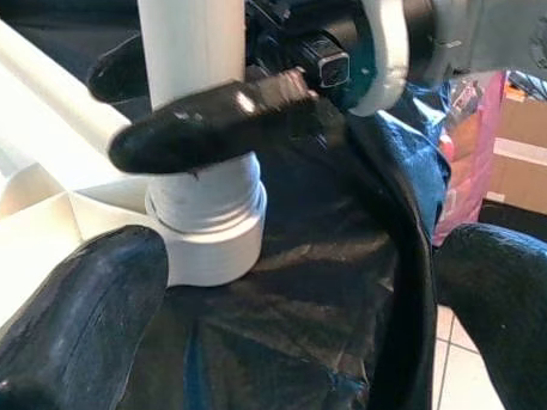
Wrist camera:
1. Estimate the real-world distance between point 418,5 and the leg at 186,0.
93 mm
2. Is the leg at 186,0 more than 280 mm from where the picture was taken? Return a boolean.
False
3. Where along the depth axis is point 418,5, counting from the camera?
187 mm
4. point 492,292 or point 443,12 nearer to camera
Point 492,292
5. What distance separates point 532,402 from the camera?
74 mm
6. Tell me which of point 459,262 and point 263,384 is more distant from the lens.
Point 263,384
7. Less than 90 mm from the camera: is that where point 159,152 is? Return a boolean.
False
